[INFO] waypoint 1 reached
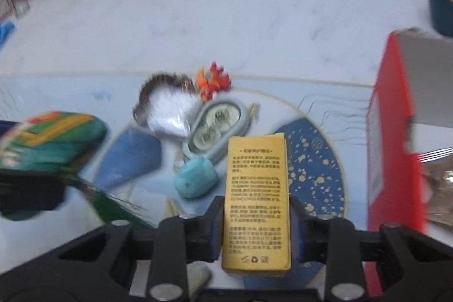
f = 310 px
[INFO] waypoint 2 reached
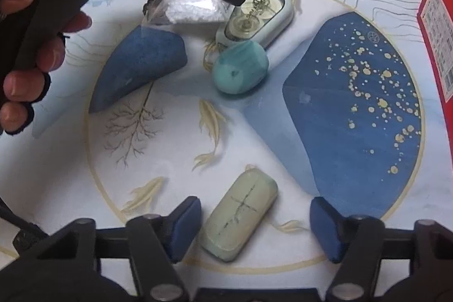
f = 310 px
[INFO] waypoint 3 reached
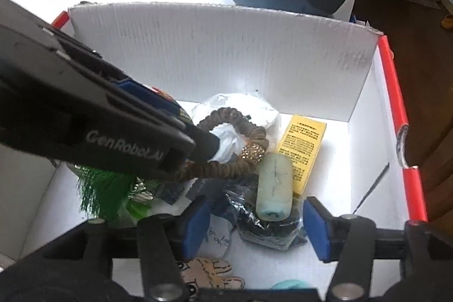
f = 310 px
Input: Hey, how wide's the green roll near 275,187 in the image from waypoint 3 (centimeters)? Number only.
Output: 2.3
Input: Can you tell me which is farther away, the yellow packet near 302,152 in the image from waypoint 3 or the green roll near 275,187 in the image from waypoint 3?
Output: yellow packet
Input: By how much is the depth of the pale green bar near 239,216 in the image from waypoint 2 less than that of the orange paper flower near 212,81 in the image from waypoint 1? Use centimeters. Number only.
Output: 19.1
